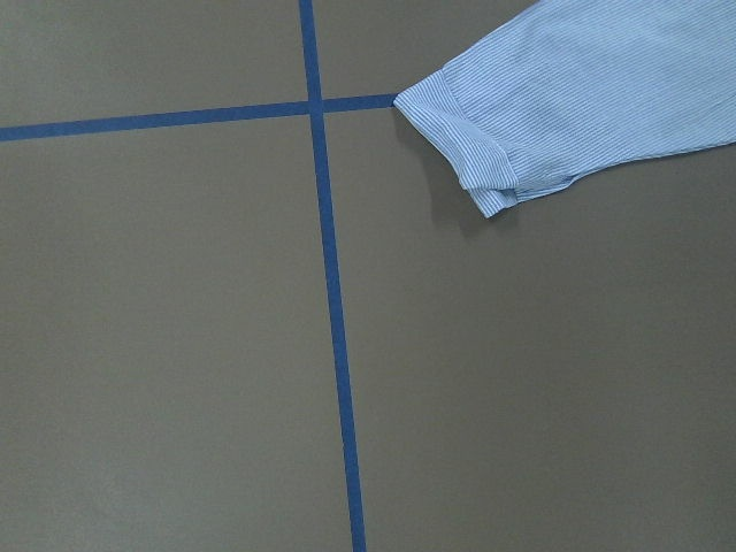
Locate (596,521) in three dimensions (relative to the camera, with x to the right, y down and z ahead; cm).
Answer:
(17.3, 18.4, 40.6)

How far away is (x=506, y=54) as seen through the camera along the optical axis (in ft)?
1.308

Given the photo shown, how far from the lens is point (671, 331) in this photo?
408 mm

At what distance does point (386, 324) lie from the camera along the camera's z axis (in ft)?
1.308

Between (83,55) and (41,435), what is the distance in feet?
0.914

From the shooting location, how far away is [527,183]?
390 millimetres

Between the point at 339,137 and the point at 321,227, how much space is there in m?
0.068

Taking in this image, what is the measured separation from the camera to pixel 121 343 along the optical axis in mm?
391

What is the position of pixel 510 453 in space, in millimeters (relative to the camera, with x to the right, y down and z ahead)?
(107, 131, 403)

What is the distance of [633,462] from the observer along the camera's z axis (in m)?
0.407

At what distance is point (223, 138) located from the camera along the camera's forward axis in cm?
39.3

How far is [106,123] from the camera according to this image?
1.278 feet

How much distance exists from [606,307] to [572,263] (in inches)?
1.67

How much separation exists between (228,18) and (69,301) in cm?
23.8

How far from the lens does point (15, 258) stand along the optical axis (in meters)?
0.387

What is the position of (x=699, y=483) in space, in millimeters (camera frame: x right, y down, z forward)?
(255, 157, 409)

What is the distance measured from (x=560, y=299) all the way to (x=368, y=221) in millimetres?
157

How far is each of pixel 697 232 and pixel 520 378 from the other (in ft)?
0.580
